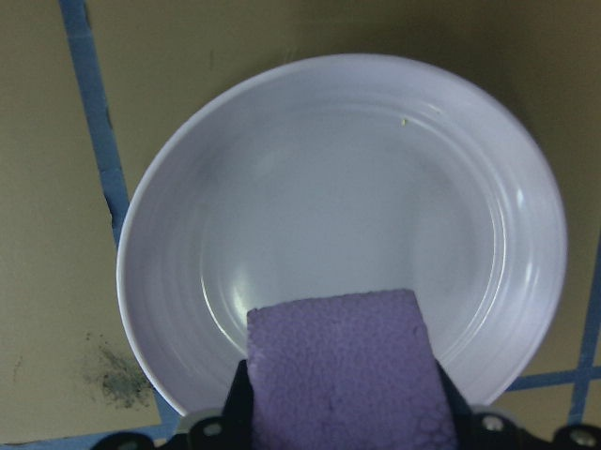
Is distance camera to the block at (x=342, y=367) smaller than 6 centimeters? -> no
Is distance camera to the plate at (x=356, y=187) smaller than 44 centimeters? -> yes
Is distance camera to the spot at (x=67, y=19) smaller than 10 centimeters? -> no
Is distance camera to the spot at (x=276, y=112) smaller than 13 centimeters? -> no
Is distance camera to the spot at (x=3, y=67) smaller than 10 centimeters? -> no
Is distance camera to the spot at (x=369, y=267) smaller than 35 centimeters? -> yes
